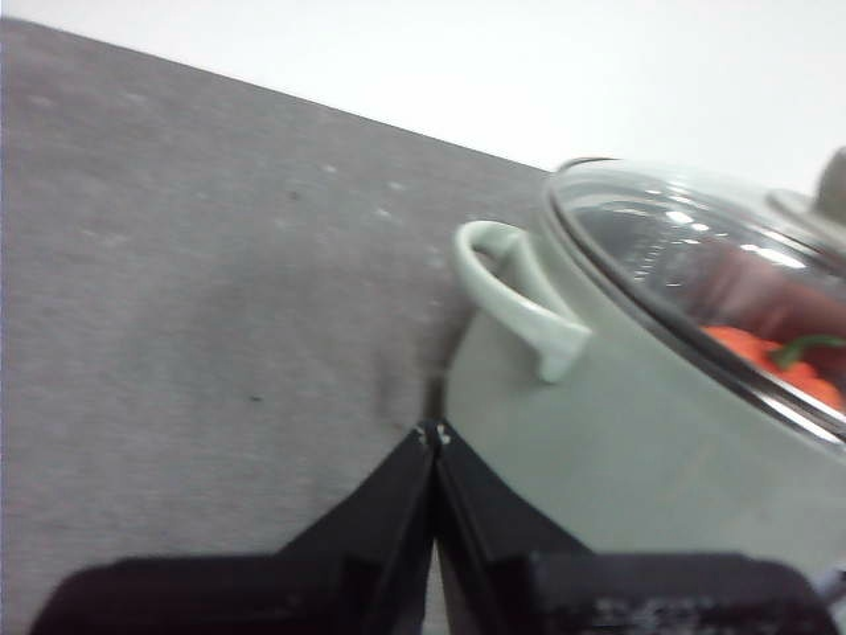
Question: left shift needed to align gripper with the green stem?
Answer: no

Question: How far should the end effector advance along its axis to be level with the green stem in centimeters? Number only.
Answer: 15

